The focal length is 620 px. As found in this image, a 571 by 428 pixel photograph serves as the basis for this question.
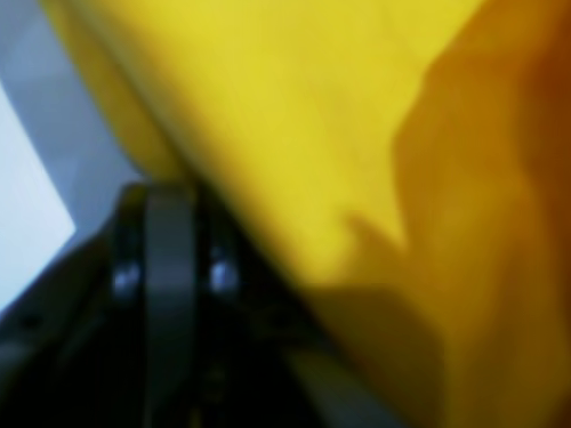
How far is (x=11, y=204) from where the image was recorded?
109 mm

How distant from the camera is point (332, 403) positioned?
0.239 feet

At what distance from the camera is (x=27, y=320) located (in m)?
0.08

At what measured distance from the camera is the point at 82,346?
0.268 ft
